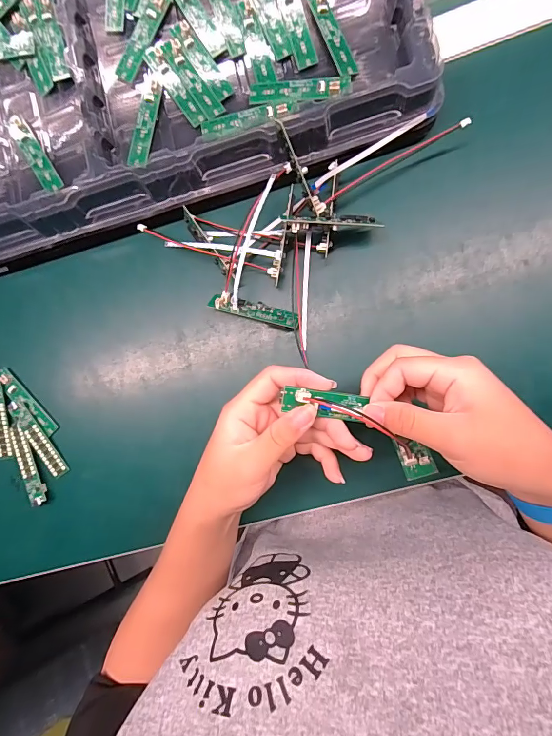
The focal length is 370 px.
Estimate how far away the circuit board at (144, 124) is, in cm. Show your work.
Edge pixels: (156, 75), (136, 167)
Actual span ≈ 8.3 cm
Span in pixels = sqrt((156 - 136)^2 + (167 - 75)^2) = 94 px
Distance from the camera = focal length * actual span / span in pixels = 370 * 8.3 / 94 = 32.7 cm
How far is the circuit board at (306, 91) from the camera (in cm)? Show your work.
Edge pixels: (248, 95), (350, 85)
Actual span ≈ 8.4 cm
Span in pixels = sqrt((350 - 248)^2 + (95 - 85)^2) = 102 px
Distance from the camera = focal length * actual span / span in pixels = 370 * 8.4 / 102 = 30.5 cm
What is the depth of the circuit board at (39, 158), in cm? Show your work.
Edge pixels: (11, 116), (57, 190)
Actual span ≈ 8.1 cm
Span in pixels = sqrt((57 - 11)^2 + (190 - 116)^2) = 87 px
Distance from the camera = focal length * actual span / span in pixels = 370 * 8.1 / 87 = 34.4 cm
